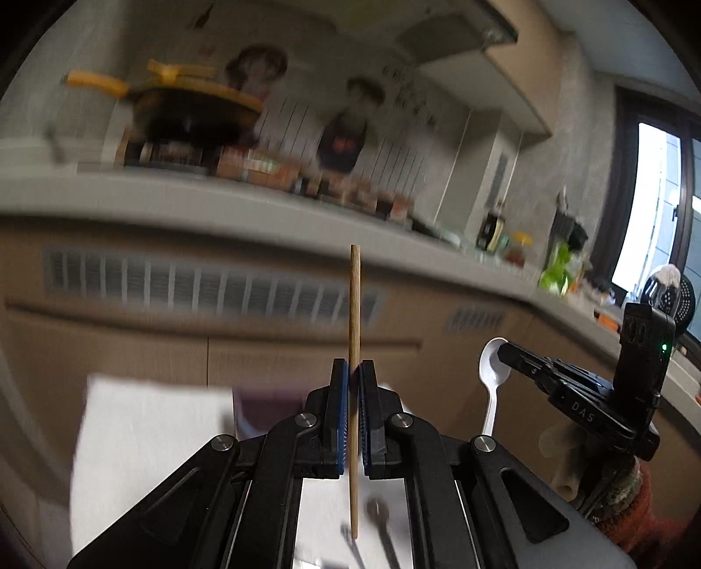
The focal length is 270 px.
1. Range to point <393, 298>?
500 mm
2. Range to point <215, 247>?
323 mm
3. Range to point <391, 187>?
1025 mm
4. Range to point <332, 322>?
462 mm
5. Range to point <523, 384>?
718 mm
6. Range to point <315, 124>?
789 mm
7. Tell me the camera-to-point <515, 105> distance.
748 mm
